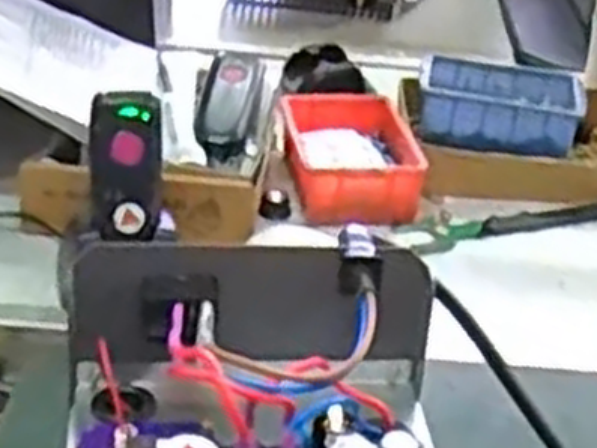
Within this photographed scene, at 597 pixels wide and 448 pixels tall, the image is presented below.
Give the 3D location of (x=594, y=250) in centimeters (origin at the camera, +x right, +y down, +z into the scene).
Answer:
(23.2, 2.1, 90.6)

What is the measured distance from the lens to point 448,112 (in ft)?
3.292

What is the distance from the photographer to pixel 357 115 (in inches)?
40.45

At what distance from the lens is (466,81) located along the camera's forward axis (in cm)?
105.6

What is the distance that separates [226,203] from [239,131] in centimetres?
11.1

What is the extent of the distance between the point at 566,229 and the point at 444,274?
13.7 centimetres

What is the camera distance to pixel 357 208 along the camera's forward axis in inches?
35.64

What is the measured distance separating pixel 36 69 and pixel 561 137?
0.438m

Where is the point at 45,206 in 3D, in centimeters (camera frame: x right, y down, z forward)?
(-18.5, -1.3, 86.7)

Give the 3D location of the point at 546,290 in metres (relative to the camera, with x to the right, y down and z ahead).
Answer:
(0.182, 0.049, 0.848)

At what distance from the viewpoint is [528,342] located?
31.07 inches

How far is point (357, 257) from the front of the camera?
491mm

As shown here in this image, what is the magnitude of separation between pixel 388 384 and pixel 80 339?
0.450 ft

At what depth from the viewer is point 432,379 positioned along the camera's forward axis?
730mm

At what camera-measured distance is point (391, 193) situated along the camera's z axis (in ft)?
2.965

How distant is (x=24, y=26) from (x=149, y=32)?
0.126 metres

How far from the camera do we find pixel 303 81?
1.101 m
